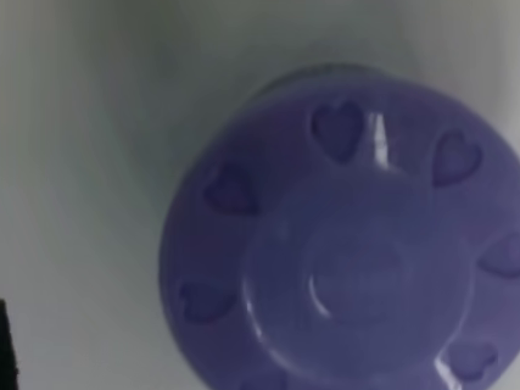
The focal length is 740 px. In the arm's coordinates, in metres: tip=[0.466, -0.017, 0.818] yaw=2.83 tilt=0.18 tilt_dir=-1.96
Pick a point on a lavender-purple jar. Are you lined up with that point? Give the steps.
Lavender-purple jar: pixel (353, 269)
Going straight down, the gripper lands at: (318, 315)
Error right in the picture ≈ 0.005 m
Error up in the picture ≈ 0.009 m
Picture right, in the arm's axes = (cos(yaw), sin(yaw)) = (cos(2.83), sin(2.83)) = (-0.952, 0.307)
Picture up, in the arm's axes = (-sin(yaw), cos(yaw)) = (-0.307, -0.952)
Move = error right · picture right + error up · picture up = 0.005 · (-0.952, 0.307) + 0.009 · (-0.307, -0.952) = (-0.008, -0.007) m
Target = tip + move = (0.466, -0.017) + (-0.008, -0.007) = (0.458, -0.024) m
Distance to move = √((-0.008)² + (-0.007)²) = 0.011 m
Lined up (within 0.02 m)? 0.011 < 0.02, so yes
